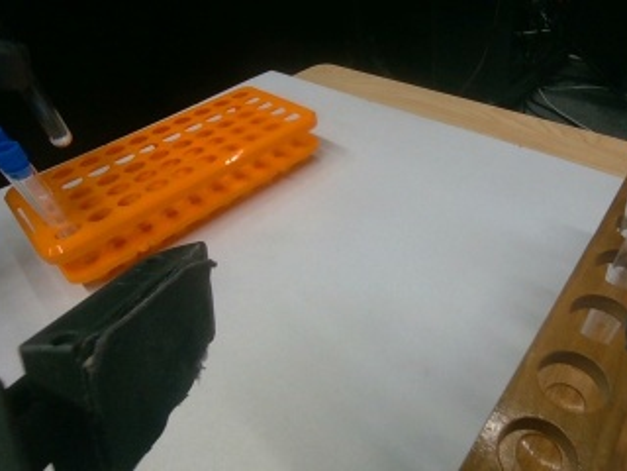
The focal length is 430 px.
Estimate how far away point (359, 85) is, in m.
0.603
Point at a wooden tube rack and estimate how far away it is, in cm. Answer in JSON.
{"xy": [584, 415], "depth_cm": 13.3}
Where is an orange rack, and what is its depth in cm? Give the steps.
Pixel: (149, 183)
Edges: (33, 246), (307, 109)
Apparent size = sqrt((307 - 33)^2 + (246 - 109)^2) = 306 px
Actual size: about 23.9 cm
Depth = focal length * actual size / apparent size = 430 * 23.9 / 306 = 33.6 cm
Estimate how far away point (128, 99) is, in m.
1.038
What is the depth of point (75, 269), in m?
0.303
